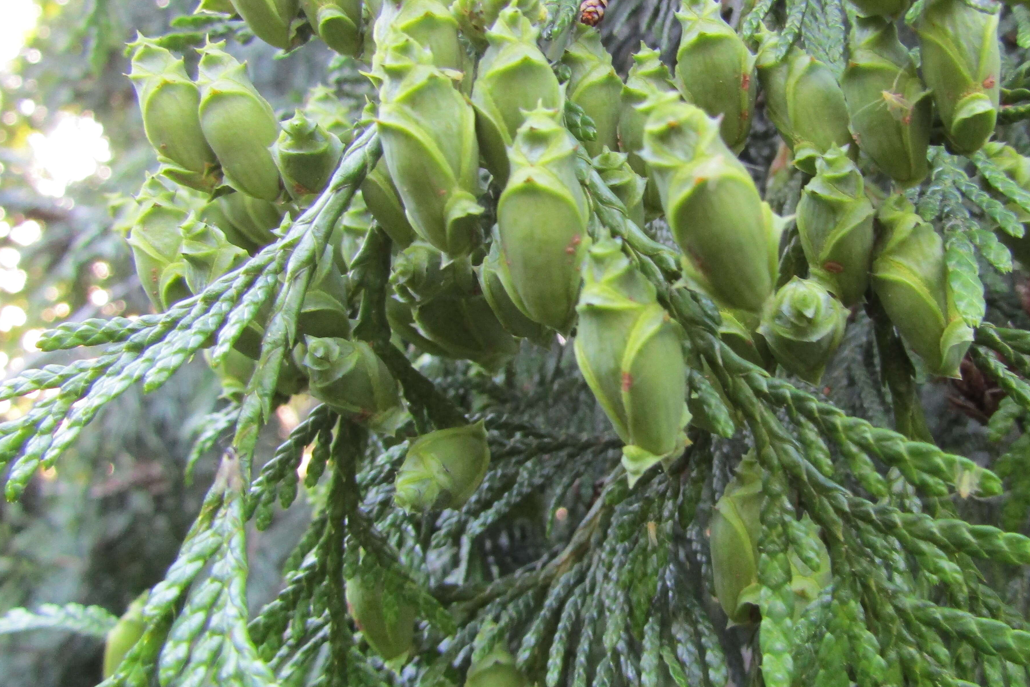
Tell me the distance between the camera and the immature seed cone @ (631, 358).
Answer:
Maybe 6.0 centimeters.
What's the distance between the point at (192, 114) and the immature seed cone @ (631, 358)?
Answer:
Estimated: 4.3 centimeters.
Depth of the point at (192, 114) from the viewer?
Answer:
The depth is 8.1 centimeters.
